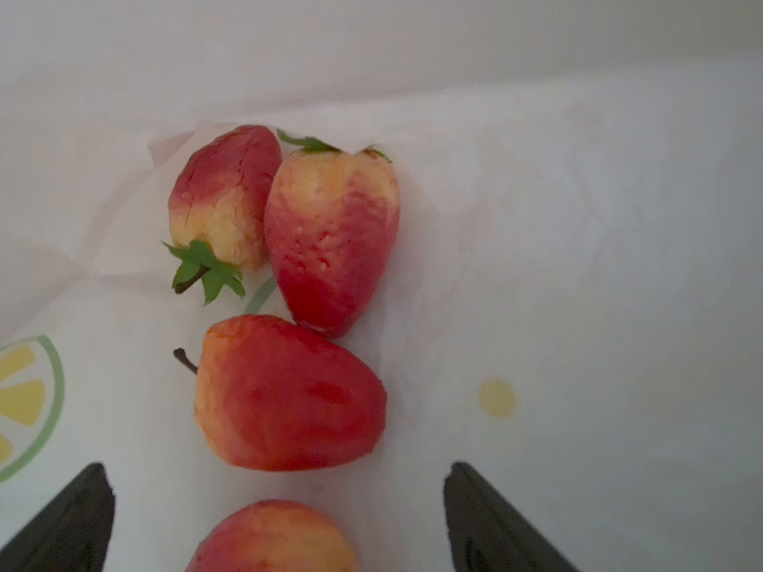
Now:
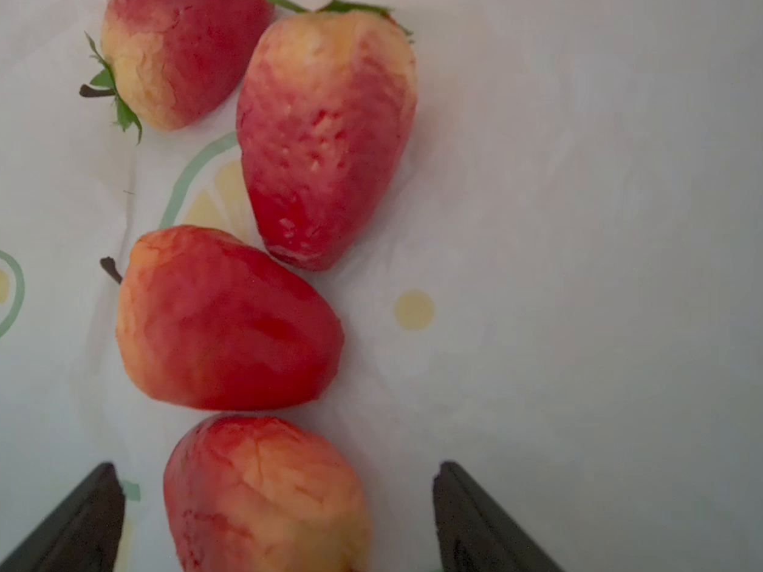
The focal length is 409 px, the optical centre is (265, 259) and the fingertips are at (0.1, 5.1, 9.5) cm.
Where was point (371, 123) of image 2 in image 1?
[362, 236]
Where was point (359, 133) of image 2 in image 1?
[353, 245]
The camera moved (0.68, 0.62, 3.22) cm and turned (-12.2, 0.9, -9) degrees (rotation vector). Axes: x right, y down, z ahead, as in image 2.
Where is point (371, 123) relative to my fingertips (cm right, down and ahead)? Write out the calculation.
In image 1: (362, 236)
Lens distortion: small, but non-square pixels can throw off triangulation
Depth ≈ 11.6 cm
Right of the camera ≈ 3.0 cm
Down from the camera ≈ -3.6 cm
From the fingertips = (right, down, depth) − fingertips = (3.0, -3.6, 11.6) − (0.1, 5.1, 9.5) = (2.9, -8.7, 2.1) cm
Would closing now pinch that exact spot? no
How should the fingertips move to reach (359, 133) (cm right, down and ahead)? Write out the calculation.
In image 1: (353, 245)
Lens distortion: small, but non-square pixels can throw off triangulation
Depth ≈ 11.5 cm
Right of the camera ≈ 2.7 cm
Down from the camera ≈ -3.3 cm
From the fingertips = (right, down, depth) − fingertips = (2.7, -3.3, 11.5) − (0.1, 5.1, 9.5) = (2.6, -8.4, 2.0) cm
Would closing now pinch that exact spot? no
